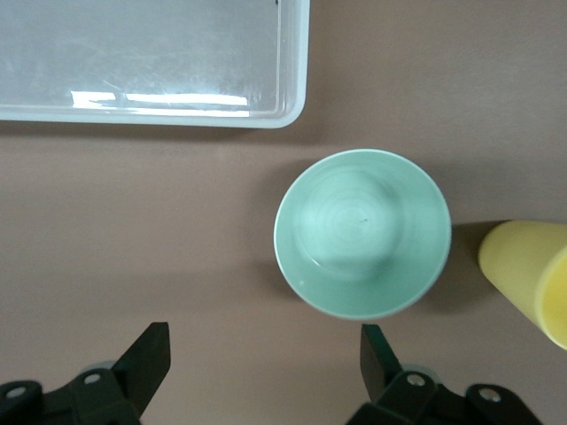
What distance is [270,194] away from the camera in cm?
27.7

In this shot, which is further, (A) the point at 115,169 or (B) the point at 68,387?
(A) the point at 115,169

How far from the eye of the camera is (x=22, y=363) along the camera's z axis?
30.8 cm

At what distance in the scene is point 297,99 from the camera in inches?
7.38

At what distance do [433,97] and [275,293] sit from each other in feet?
0.662

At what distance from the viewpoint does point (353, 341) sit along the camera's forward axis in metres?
0.303

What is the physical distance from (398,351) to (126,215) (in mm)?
262

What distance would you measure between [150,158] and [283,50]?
13.2 centimetres

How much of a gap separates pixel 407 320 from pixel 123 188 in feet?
0.865

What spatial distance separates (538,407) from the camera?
315mm

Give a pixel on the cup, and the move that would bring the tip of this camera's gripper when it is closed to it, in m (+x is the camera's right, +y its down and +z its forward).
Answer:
(532, 274), offset (0.163, -0.026, 0.047)

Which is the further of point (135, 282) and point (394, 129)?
point (135, 282)

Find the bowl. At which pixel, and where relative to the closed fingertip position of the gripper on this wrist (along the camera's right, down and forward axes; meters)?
[361,232], offset (0.072, -0.049, 0.118)

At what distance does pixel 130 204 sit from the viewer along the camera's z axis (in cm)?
27.8

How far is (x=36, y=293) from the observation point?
0.965 feet

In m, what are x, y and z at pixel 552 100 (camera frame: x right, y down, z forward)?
(0.204, -0.089, 0.261)

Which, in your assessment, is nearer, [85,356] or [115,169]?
[115,169]

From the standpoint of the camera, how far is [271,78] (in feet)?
0.847

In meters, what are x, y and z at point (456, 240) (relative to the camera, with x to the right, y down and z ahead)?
(0.142, 0.020, 0.285)
